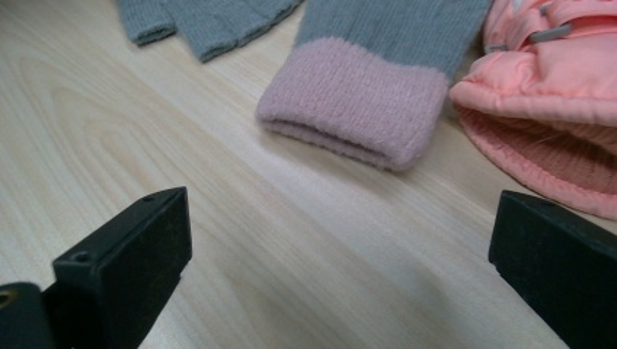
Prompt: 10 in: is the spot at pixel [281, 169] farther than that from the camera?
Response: no

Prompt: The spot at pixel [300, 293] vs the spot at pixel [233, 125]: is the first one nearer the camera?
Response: yes

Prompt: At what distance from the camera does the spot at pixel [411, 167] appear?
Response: From the look of it, the spot at pixel [411, 167] is 5.6 in from the camera.

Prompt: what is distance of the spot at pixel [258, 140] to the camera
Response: The spot at pixel [258, 140] sits 6.1 in from the camera.

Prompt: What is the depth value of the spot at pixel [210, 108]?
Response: The spot at pixel [210, 108] has a depth from the camera of 6.6 in.

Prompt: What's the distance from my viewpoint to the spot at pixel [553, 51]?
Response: The camera sees the spot at pixel [553, 51] at a depth of 4.5 in.

